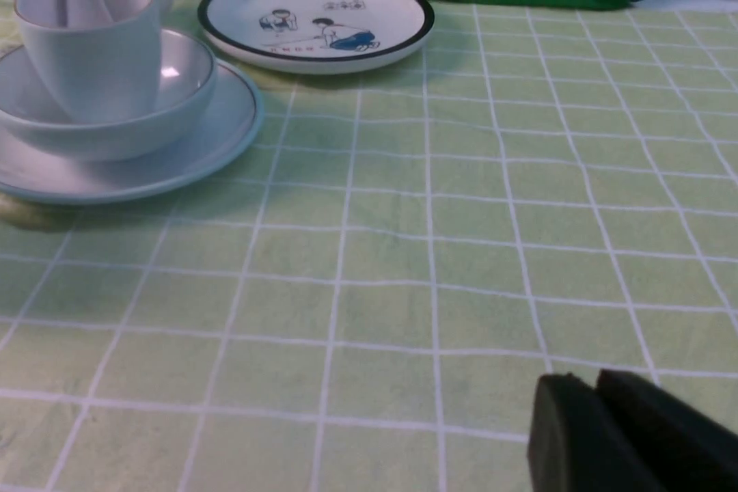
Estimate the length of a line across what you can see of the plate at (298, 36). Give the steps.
Real size ≈ 16.7 cm
Edge pixels: (207, 37), (427, 37)
Size in pixels = 427 - 207 = 220 px
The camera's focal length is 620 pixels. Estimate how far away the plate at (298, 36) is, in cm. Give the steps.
Distance = focal length × real size / size in pixels = 620 × 16.7 / 220 = 47.1 cm
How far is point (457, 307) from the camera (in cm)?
30.4
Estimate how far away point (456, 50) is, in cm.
51.6
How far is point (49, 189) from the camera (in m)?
0.34
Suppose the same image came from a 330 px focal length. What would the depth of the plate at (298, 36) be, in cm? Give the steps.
Distance = focal length × real size / size in pixels = 330 × 16.7 / 220 = 25.1 cm
